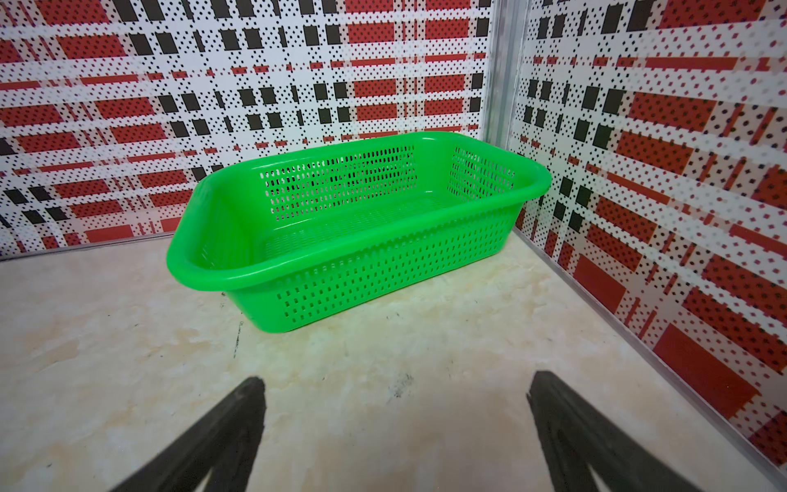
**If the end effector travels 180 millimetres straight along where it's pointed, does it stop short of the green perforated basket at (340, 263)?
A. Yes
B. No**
B

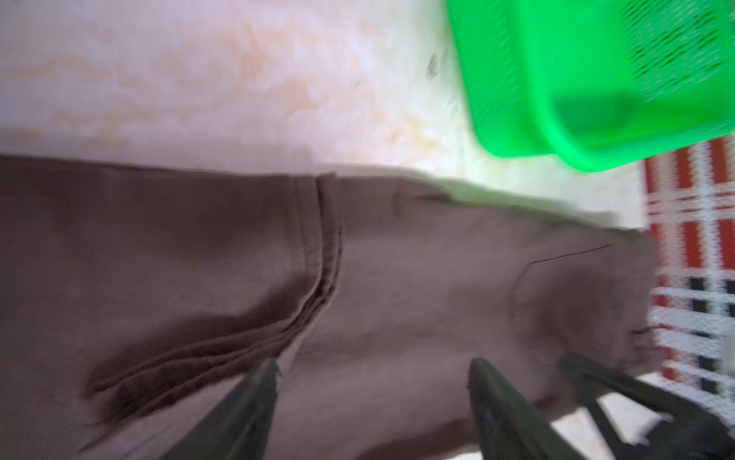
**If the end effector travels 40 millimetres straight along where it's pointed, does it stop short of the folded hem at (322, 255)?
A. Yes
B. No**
A

